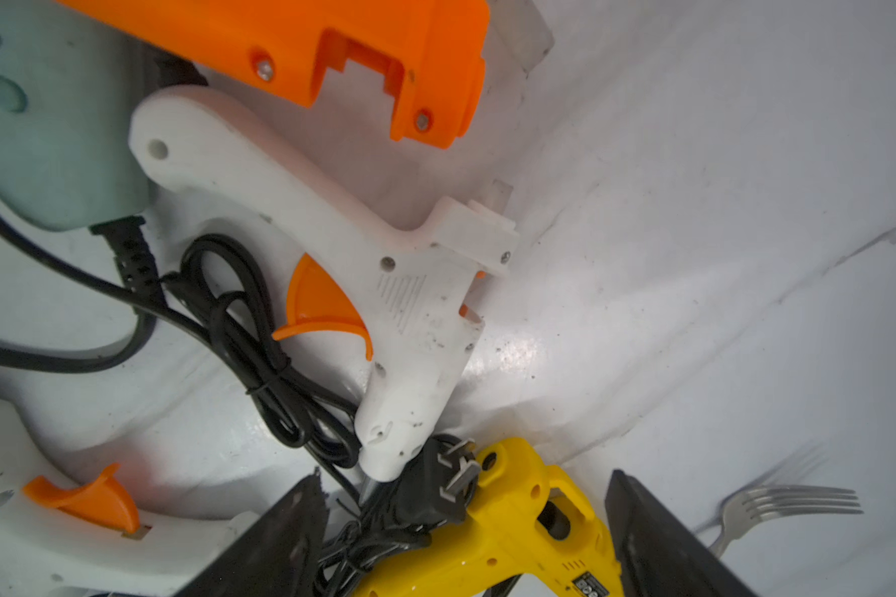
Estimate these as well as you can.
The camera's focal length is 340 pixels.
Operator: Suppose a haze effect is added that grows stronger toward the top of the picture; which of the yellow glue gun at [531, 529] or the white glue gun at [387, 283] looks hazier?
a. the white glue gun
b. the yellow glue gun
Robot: a. the white glue gun
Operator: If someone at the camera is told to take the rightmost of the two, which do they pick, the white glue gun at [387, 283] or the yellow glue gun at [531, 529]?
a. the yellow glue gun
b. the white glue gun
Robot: a. the yellow glue gun
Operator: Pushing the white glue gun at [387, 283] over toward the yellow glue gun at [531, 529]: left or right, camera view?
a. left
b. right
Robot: b. right
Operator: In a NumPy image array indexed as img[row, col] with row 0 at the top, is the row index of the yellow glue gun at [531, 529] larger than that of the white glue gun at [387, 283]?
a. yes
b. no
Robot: a. yes
